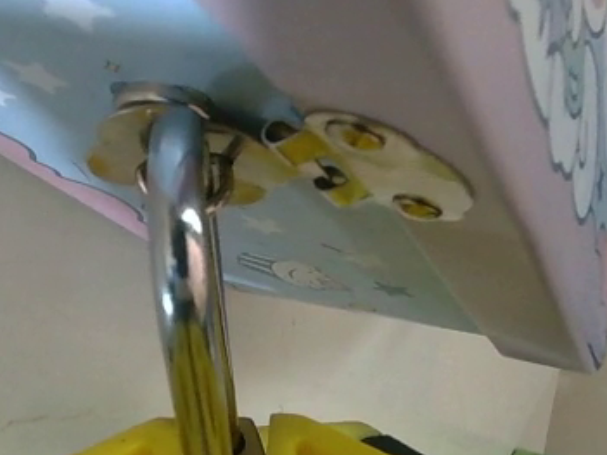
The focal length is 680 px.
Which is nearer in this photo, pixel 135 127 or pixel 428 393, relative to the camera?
pixel 135 127

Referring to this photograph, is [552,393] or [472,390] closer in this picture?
[472,390]

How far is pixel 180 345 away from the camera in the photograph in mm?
64

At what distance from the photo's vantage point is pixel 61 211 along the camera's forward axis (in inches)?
4.66

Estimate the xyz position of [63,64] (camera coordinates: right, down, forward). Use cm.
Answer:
(-2.4, -1.6, 6.6)

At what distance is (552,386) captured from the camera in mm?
584

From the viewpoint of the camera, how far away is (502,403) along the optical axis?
43.5cm

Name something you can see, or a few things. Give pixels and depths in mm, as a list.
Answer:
- padlock [185,291]: 63 mm

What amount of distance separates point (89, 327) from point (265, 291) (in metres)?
0.040

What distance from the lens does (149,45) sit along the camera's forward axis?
59 mm

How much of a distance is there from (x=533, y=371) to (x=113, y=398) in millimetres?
423

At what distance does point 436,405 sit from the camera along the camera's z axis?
324mm

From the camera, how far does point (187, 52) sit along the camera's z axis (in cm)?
5.9

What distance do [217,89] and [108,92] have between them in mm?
14

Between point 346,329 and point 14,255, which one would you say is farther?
point 346,329

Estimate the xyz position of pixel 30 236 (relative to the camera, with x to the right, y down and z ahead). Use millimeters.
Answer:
(-48, 2, 113)

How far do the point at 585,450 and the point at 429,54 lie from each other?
0.661 m

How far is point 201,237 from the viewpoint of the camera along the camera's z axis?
0.210ft
